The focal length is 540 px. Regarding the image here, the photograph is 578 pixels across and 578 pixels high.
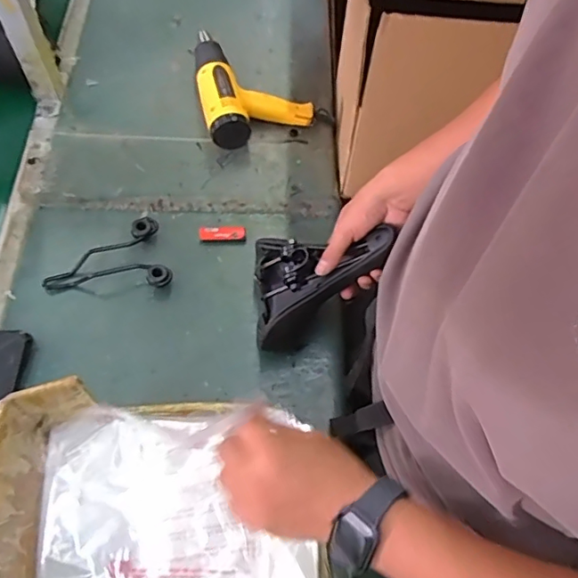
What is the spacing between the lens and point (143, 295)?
0.84 metres

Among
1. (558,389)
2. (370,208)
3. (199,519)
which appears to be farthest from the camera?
(370,208)

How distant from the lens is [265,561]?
24.02 inches

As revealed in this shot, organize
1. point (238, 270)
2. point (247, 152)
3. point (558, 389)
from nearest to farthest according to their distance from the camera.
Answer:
1. point (558, 389)
2. point (238, 270)
3. point (247, 152)

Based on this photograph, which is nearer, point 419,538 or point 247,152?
point 419,538

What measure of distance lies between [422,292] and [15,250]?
27.89 inches

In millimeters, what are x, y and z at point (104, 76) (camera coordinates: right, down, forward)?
(-348, -406, 1033)

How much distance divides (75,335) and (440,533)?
597 mm

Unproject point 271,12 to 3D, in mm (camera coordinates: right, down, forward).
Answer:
(-36, -600, 1153)

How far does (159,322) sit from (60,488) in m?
0.28

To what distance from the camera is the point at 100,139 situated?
971 millimetres

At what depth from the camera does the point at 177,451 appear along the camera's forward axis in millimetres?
638

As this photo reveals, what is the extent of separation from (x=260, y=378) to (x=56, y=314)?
320 millimetres

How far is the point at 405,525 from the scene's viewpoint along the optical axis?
41.9cm

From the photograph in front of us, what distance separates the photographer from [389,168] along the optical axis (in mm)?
634

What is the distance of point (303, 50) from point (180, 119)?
0.30 meters

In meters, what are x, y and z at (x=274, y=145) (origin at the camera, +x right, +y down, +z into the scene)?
(-0.024, -0.262, 0.974)

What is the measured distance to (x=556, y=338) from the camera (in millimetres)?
241

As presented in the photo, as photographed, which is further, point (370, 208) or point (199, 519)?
point (370, 208)

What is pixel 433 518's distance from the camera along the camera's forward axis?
421mm

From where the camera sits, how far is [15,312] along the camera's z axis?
816 mm

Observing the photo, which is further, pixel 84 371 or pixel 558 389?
pixel 84 371

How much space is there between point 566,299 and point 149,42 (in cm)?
107.7
